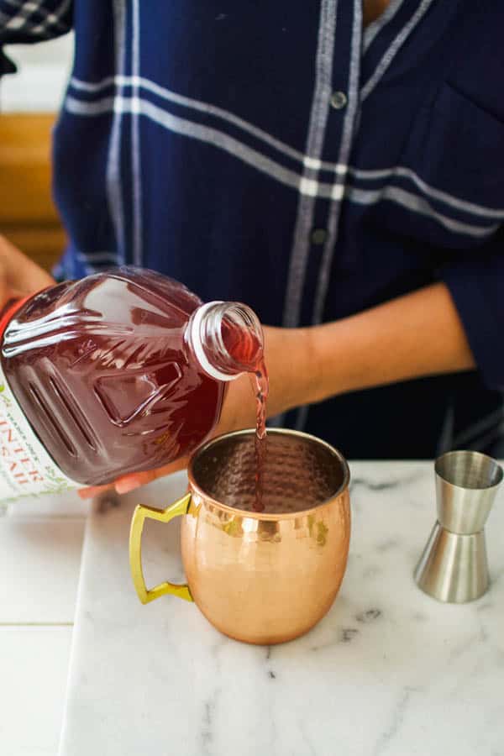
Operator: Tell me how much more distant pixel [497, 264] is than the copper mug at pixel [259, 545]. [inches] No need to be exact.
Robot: ~10 inches
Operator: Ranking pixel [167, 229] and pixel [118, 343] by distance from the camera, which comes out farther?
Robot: pixel [167, 229]
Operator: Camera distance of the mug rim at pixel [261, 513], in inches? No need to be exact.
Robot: ~24 inches
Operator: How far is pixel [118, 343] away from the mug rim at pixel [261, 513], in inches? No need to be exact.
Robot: ~5 inches
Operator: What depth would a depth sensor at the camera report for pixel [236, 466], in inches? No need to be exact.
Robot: ~27 inches
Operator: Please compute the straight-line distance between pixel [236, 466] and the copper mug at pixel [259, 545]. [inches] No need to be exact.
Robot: ~3 inches
